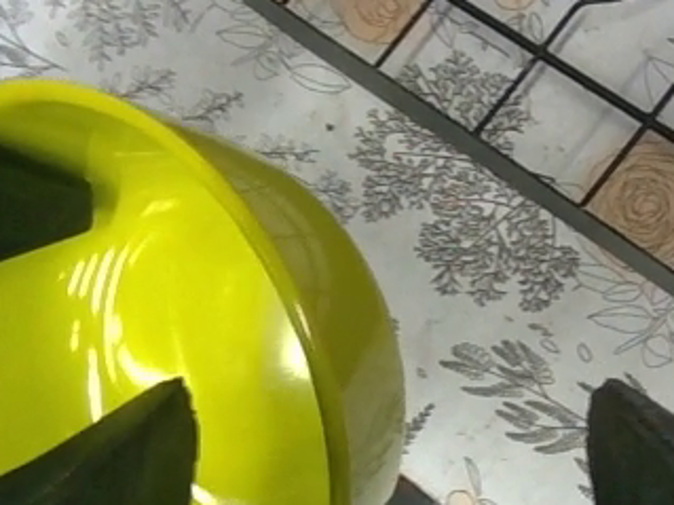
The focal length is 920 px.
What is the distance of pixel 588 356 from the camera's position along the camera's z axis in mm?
263

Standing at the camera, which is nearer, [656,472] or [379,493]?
[656,472]

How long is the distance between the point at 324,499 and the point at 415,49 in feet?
0.527

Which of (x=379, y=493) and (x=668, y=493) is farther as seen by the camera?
(x=379, y=493)

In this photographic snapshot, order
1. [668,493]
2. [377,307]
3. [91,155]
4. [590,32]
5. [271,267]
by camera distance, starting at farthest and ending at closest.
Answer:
[590,32]
[91,155]
[377,307]
[271,267]
[668,493]

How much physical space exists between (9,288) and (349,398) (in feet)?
0.307

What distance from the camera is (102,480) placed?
0.104 m

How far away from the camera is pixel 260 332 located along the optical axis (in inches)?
7.15

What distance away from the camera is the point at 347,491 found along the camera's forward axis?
0.126 m

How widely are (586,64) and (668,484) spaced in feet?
0.633

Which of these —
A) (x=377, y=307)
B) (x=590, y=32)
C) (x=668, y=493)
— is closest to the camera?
(x=668, y=493)

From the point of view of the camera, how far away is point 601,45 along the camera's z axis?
271 millimetres

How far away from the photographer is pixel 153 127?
0.438 feet

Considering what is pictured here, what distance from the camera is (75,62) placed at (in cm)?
32.3

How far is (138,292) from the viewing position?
194mm

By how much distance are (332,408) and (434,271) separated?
0.158 m

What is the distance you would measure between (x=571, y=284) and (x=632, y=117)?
0.171 ft

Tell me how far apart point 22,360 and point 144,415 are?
7.9 centimetres

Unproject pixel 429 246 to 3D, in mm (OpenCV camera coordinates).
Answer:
(29, -2, 280)

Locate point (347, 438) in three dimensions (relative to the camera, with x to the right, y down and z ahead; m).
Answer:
(0.002, 0.026, 0.125)

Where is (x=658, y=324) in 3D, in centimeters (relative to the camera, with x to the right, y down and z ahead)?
(9.3, 2.1, 25.8)

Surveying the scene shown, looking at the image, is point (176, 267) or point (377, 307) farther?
point (176, 267)

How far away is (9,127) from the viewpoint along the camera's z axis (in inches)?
6.31
